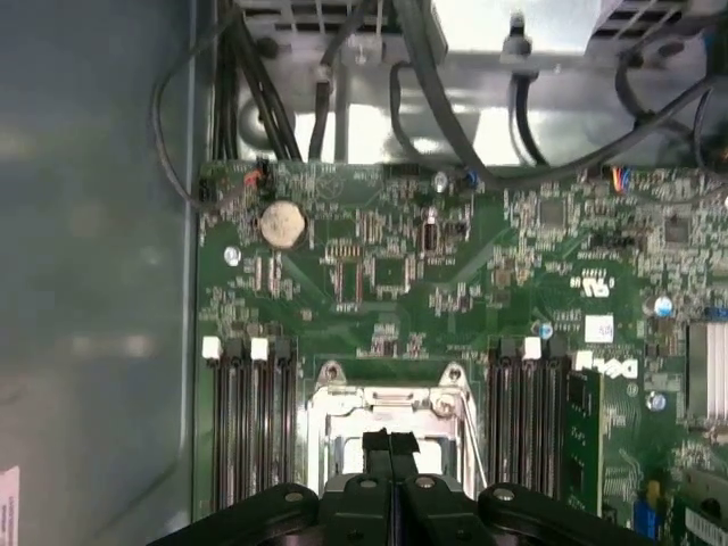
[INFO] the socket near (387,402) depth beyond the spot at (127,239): 1.9 inches
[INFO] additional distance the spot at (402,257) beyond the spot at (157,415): 1.2 inches
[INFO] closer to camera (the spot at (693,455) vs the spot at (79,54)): the spot at (79,54)
